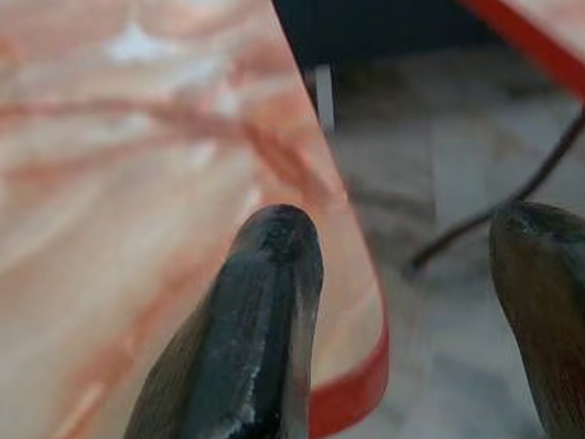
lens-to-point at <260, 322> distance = 7 centimeters
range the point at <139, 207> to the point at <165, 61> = 9 centimeters
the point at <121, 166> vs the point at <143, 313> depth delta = 4 centimeters
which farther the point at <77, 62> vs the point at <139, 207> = the point at <77, 62>
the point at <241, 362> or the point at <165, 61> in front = the point at <241, 362>
